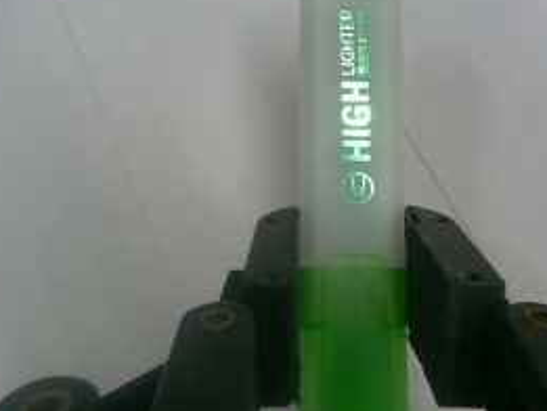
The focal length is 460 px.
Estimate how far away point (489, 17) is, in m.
0.167
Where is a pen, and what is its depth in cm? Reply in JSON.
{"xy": [351, 229], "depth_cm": 8.4}
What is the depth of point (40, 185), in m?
0.158
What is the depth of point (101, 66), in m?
0.172
